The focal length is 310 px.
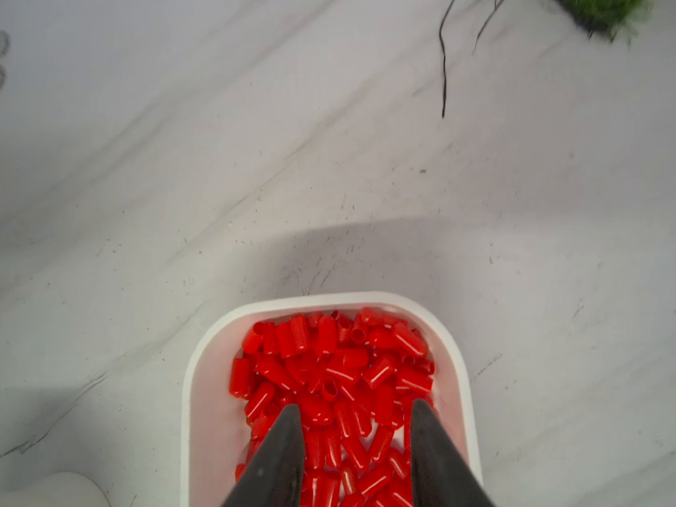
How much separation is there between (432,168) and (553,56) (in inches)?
5.08

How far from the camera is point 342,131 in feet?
0.862

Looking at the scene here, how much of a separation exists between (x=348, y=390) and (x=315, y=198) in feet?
0.460

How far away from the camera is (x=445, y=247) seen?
23.7 cm

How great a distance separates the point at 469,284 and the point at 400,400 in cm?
9.3

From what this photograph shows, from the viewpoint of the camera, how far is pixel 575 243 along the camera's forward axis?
0.220 metres

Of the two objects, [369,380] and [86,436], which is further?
[86,436]

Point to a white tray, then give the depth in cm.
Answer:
[196,379], 19.4 cm

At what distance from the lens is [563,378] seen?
0.212 m

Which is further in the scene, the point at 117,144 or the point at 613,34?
the point at 117,144

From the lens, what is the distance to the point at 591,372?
209 millimetres

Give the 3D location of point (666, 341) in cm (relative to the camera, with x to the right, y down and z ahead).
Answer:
(22.3, 5.6, 20.3)

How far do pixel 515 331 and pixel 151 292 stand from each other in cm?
29.5

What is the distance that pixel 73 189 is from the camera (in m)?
0.306

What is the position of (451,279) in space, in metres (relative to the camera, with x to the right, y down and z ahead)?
(0.086, 0.018, 0.233)

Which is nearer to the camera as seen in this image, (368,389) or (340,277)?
(368,389)

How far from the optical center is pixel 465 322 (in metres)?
0.228

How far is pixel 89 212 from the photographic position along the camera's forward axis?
0.299 m
